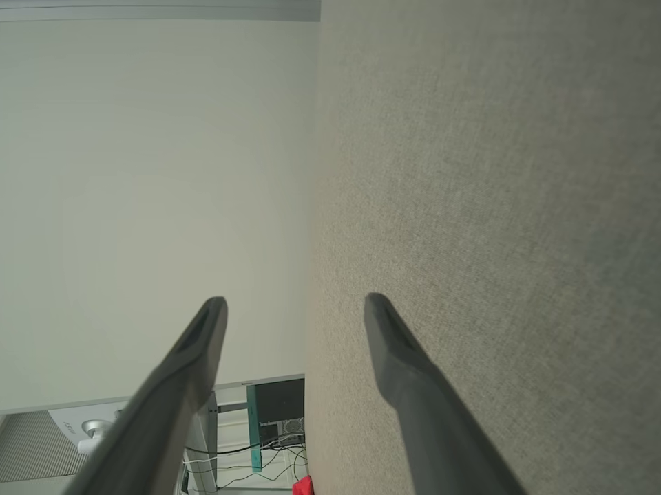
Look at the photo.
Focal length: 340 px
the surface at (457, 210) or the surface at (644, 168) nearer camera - The surface at (644, 168)
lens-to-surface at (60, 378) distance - 814mm
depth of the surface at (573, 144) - 112mm
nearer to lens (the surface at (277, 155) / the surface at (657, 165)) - The surface at (657, 165)
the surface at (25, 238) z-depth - 627mm
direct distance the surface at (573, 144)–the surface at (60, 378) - 1121mm
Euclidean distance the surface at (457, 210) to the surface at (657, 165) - 76mm
